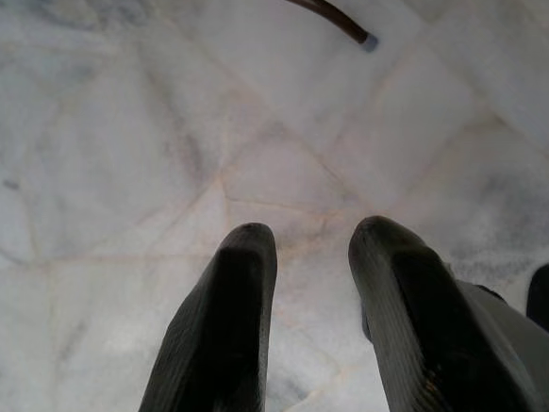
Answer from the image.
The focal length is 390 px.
Do you think point x=482, y=240 or the pale floor at x=123, y=153 is closer to the camera?
Answer:
Point x=482, y=240
What's the camera's distance to point x=465, y=174, in centimeters? A rough figure will do.
Answer:
62cm
So how far away from us is point x=39, y=255 in this picture, in centimeters? A rough figure will do.
Answer:
73cm
Point x=177, y=259 — depth, in centimeters? A rough figure will do.
Answer:
70cm
Now find how far point x=141, y=104 is from the pale floor at x=123, y=153. Measure in centimeters. A rough figure will do.
Answer:
10cm
